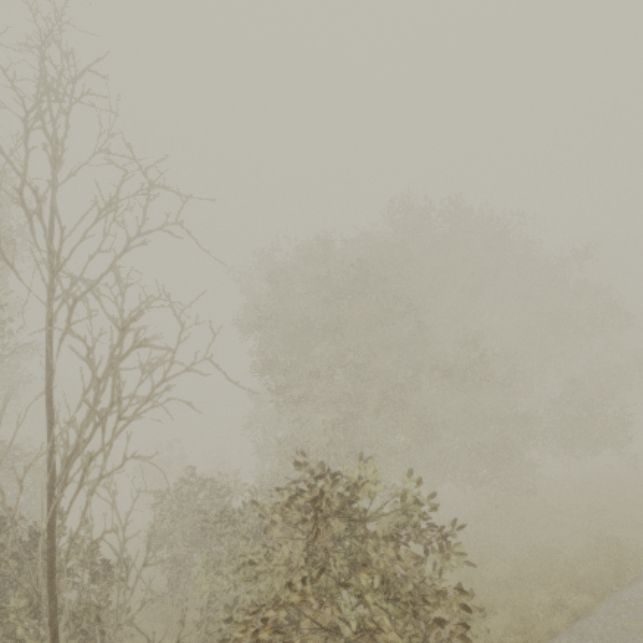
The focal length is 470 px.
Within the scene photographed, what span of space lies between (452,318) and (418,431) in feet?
22.9

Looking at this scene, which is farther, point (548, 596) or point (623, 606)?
point (548, 596)

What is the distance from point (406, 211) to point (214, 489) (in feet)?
47.5

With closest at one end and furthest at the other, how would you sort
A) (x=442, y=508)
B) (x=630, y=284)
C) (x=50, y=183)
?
(x=50, y=183) → (x=442, y=508) → (x=630, y=284)

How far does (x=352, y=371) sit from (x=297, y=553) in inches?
350

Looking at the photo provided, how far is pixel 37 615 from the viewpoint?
7.45m

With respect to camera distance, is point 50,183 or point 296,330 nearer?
point 50,183

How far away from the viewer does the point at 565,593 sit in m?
9.45

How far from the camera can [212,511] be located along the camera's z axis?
13.5 metres

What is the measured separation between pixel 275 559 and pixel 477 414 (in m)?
15.2

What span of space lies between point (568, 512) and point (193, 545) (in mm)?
12838

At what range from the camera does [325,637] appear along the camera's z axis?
235 inches

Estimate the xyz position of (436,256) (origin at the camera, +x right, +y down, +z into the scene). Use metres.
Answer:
(5.08, -2.89, 21.37)

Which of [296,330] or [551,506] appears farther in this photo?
[551,506]

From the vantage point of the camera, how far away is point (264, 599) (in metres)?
6.58

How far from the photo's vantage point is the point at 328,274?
54.4ft

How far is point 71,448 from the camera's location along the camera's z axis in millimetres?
5902

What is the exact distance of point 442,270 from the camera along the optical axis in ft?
72.0

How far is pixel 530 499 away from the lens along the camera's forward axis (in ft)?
66.9

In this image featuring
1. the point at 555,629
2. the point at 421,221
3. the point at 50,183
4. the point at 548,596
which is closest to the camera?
the point at 50,183

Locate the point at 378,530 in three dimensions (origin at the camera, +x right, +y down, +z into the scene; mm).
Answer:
(725, 2699, 6113)

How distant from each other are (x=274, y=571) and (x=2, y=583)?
5772mm
